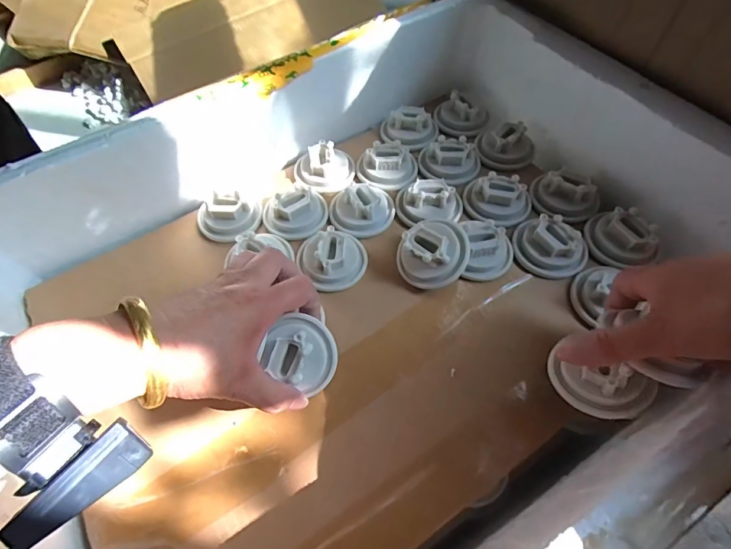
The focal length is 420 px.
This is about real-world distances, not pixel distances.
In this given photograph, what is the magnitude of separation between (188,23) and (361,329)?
757 millimetres

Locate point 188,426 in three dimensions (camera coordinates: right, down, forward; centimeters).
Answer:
(-13.8, 11.8, 31.7)

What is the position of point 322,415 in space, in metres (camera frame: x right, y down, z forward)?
(-0.033, 0.107, 0.315)

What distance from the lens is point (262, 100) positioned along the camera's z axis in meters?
0.39

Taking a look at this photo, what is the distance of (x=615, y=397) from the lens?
284 mm

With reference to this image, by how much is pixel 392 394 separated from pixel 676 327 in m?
0.18

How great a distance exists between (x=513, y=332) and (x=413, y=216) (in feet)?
0.46

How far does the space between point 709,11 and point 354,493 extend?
1.492 feet

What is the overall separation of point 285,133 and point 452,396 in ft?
0.99

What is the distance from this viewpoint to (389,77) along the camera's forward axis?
1.513ft

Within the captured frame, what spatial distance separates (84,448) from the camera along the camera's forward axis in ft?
0.71

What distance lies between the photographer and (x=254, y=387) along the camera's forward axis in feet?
0.88

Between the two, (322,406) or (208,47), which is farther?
(208,47)

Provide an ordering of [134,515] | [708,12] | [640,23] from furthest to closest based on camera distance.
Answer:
1. [640,23]
2. [708,12]
3. [134,515]

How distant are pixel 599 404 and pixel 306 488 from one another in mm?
207

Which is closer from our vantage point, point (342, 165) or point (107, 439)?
point (107, 439)

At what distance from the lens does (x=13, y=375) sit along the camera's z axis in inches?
7.29

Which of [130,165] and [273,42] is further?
[273,42]

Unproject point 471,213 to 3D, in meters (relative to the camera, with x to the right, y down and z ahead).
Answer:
(0.106, -0.061, 0.423)

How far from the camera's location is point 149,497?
28.6 centimetres

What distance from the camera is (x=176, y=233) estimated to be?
413mm

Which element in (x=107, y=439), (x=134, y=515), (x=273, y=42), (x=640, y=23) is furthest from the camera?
(x=273, y=42)

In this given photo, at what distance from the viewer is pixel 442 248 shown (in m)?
0.35
